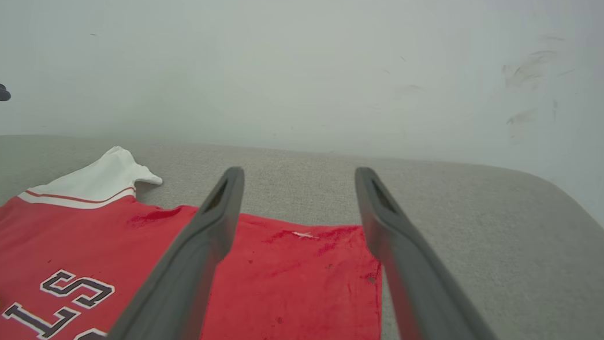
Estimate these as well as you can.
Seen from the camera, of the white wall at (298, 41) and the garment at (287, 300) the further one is the white wall.
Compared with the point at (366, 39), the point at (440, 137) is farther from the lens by 7.8cm.
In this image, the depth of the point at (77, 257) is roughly 27.4cm.
